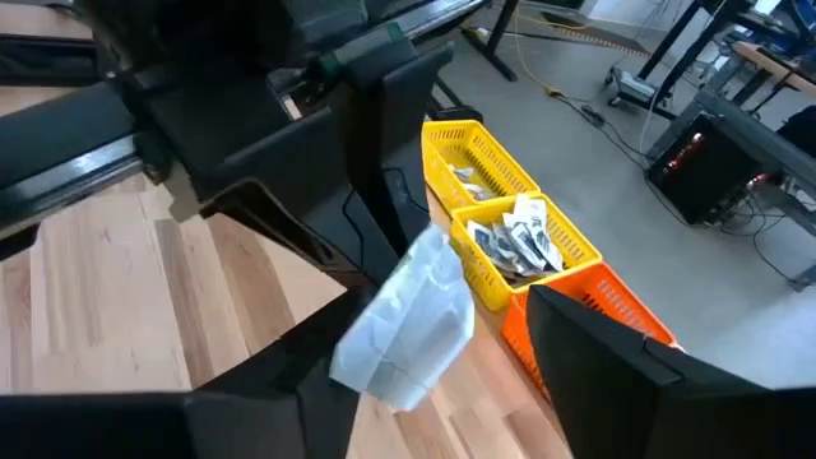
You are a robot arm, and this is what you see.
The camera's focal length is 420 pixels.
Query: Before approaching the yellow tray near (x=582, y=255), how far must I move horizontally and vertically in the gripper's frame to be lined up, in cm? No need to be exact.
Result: In the gripper frame, pointing the fingers straight at the yellow tray near (x=582, y=255) calls for a shift of 19 cm to the right and 14 cm down.
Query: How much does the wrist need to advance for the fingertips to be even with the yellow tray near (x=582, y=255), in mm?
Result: Along where the gripper points, the separation between its tips and the yellow tray near (x=582, y=255) is 346 mm.
